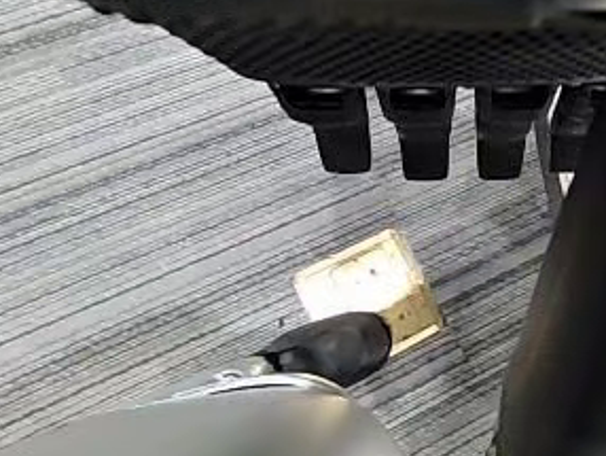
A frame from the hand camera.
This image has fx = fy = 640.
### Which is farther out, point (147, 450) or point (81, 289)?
Point (81, 289) is the more distant one.

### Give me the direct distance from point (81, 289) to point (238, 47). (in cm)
roughly 59.7 centimetres

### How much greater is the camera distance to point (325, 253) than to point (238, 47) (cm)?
By about 55.4 centimetres.

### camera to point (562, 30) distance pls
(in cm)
Looks like 7.0 centimetres.

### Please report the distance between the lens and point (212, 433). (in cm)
9.8 centimetres or so.

